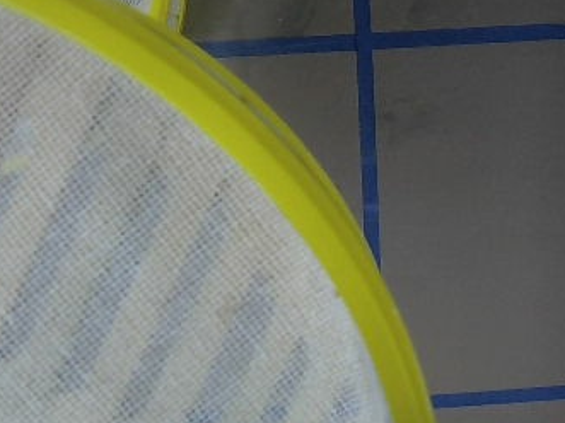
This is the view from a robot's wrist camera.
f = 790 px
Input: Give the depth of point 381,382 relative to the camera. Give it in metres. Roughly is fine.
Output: 0.14 m
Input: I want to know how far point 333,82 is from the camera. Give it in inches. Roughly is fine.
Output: 19 in
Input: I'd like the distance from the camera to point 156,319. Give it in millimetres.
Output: 163 mm
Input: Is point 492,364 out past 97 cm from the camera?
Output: no
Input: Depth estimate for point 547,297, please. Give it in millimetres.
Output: 502 mm
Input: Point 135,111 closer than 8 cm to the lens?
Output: no
